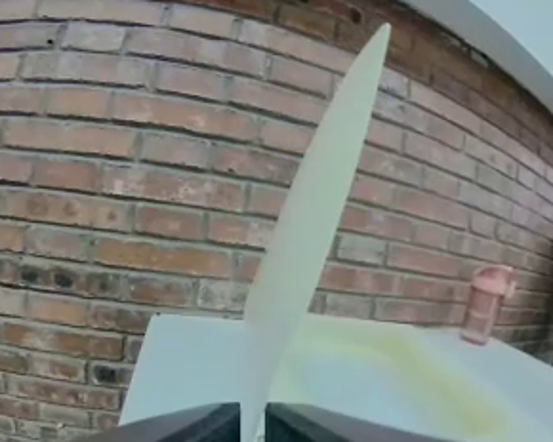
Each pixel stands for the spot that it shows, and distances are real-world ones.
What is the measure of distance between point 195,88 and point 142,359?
1.376 ft

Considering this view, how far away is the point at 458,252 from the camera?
0.635 m

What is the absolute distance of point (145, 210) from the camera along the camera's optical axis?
1.423 ft

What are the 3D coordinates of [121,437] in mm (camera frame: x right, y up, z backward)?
(-43, -60, -59)

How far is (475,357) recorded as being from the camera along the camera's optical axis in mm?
489

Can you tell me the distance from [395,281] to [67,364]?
2.205 ft

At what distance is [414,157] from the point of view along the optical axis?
1.890ft

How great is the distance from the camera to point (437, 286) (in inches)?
24.50

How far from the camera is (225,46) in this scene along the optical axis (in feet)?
1.489

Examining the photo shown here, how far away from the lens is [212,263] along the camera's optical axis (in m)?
0.471

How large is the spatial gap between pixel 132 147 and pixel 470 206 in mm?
733

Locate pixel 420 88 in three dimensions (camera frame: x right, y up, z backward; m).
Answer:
(0.310, 0.290, -0.571)

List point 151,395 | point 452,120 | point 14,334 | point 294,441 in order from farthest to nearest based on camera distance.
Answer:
1. point 452,120
2. point 14,334
3. point 151,395
4. point 294,441

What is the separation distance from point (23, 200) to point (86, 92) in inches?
8.10

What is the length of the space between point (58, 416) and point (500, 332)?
1173 mm

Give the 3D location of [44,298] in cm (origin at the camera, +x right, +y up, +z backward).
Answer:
(-39.4, -12.3, -38.6)

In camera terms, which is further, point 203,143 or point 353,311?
point 353,311

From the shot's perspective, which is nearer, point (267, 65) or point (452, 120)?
point (267, 65)

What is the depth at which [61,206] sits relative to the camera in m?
0.392

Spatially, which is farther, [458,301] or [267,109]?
[458,301]

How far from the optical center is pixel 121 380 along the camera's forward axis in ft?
1.404

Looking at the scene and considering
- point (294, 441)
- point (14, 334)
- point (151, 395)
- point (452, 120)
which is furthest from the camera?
point (452, 120)

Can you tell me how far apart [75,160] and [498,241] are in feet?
3.205
